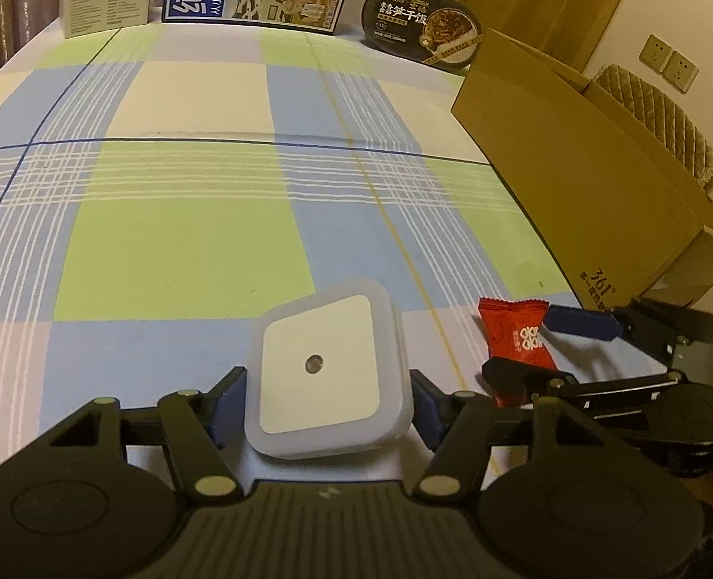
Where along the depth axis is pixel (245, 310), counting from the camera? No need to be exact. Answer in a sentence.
The depth is 194 mm.
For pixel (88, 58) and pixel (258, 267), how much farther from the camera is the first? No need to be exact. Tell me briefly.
96 mm farther.
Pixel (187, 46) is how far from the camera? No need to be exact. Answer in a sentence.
Pixel (187, 46) sits about 378 mm away.
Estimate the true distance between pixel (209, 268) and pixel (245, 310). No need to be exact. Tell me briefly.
Looks like 33 mm.
